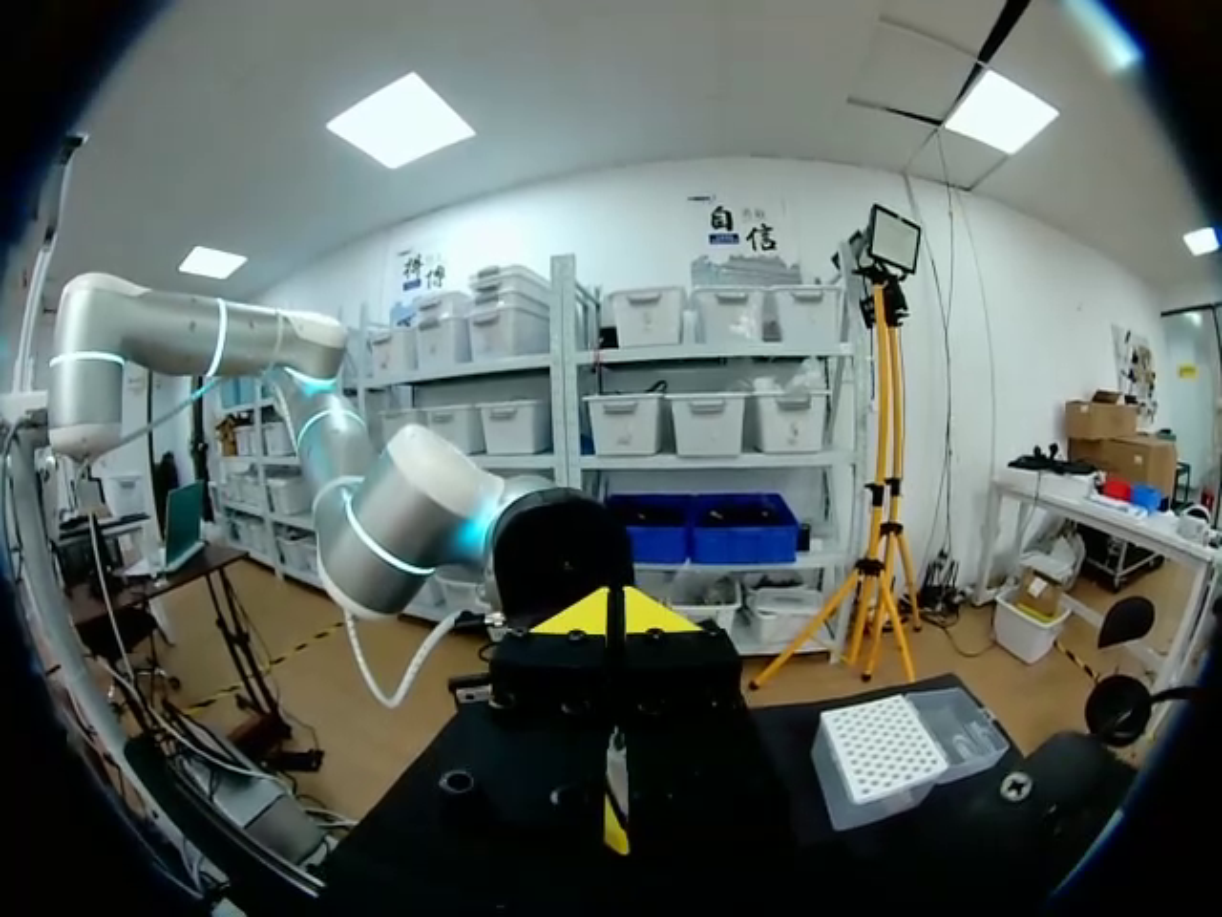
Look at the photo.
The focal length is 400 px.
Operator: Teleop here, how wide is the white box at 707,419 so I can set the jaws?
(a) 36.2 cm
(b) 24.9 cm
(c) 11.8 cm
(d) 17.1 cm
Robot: (b)
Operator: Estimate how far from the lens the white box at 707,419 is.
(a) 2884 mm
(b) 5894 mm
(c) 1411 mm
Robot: (c)
